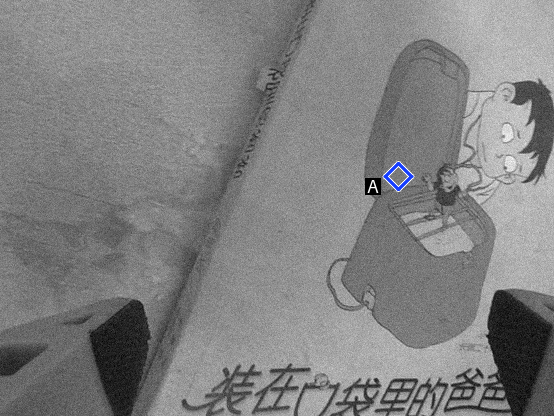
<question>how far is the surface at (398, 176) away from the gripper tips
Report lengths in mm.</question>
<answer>roughly 55mm</answer>
